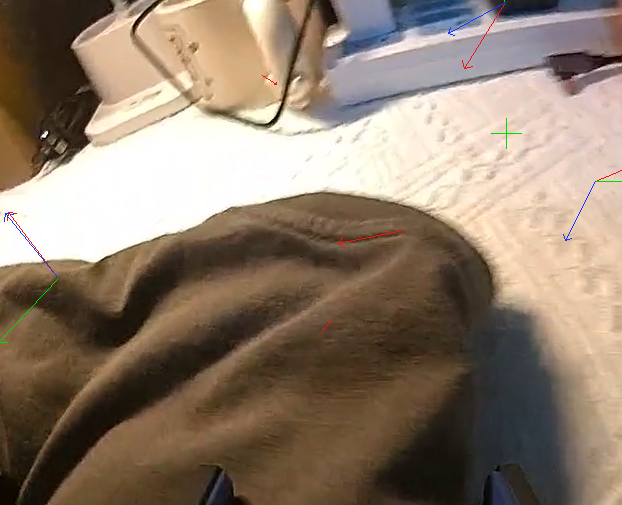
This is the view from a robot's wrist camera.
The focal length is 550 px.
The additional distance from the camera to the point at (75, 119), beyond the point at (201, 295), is 24.5 cm.
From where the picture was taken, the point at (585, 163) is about 18.9 cm away.
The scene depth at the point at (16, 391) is 14.4 cm.
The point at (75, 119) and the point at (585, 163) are 35.4 cm apart.
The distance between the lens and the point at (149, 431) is 12.4 cm.
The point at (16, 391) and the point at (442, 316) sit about 12.3 cm from each other.
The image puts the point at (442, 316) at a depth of 11.8 cm.
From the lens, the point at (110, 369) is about 13.7 cm away.
